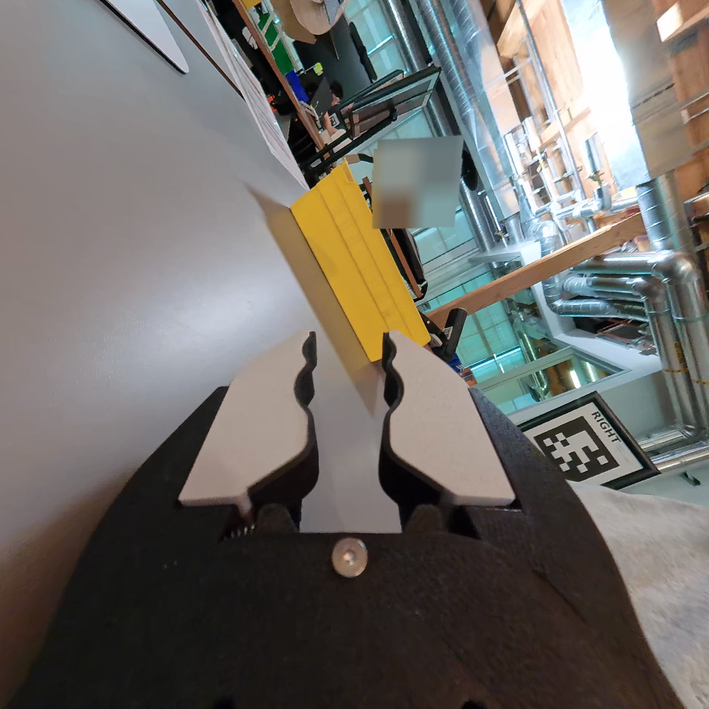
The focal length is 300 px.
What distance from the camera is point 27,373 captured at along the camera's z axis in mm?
79

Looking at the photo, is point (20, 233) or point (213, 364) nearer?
point (20, 233)

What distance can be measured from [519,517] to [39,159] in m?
0.187

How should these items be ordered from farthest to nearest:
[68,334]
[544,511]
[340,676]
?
1. [68,334]
2. [544,511]
3. [340,676]

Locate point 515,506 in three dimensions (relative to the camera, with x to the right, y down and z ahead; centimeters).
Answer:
(3.3, 3.1, 6.1)

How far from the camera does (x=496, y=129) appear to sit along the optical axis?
4009 mm

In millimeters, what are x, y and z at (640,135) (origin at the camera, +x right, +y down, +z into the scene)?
(1903, -1460, 1982)

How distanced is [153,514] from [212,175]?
0.264 m

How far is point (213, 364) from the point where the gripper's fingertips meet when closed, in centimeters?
6.9

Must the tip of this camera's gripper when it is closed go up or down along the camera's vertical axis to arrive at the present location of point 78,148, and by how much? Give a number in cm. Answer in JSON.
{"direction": "up", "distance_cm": 7.9}

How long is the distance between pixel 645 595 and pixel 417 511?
356 millimetres

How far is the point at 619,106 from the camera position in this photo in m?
2.006

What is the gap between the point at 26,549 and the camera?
65mm

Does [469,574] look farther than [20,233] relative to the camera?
No

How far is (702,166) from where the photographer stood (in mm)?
2383

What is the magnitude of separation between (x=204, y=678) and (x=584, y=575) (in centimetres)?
6.0

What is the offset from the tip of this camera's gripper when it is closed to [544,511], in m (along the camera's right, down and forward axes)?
(0.040, 0.041, -0.084)

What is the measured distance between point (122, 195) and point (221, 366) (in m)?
0.091

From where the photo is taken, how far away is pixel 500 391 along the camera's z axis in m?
4.678

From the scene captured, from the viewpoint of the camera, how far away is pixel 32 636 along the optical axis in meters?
0.061

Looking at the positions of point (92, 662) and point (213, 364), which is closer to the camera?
point (92, 662)

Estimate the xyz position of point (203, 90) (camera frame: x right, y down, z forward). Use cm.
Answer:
(-15.8, -27.7, 31.2)

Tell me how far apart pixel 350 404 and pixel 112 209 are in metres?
0.232

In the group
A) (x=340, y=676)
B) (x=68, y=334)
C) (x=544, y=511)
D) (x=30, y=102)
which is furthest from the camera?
(x=30, y=102)

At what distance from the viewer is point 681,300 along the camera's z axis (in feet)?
6.844

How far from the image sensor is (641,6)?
5.947ft

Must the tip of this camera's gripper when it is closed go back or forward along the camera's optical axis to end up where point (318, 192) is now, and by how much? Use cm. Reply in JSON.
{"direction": "forward", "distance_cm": 27.6}
